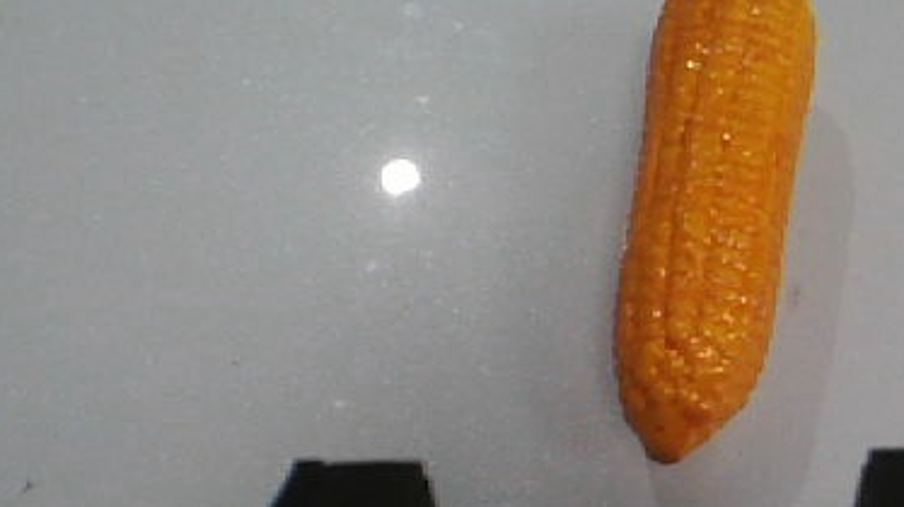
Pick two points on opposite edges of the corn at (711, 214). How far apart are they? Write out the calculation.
Physical size ≈ 3.6 cm
Opposite edges: (635, 203), (783, 225)
Size in the image = √((783 − 635)² + (225 − 203)²) = 150 px
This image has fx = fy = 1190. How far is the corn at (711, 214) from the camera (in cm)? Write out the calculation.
Distance = focal length × physical size / size in the image = 1190 × 3.6 / 150 = 28.6 cm
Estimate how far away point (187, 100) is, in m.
0.35
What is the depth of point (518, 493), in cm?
29.2
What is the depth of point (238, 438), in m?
0.30
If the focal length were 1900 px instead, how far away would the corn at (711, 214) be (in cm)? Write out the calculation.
Distance = focal length × physical size / size in the image = 1900 × 3.6 / 150 = 45.6 cm
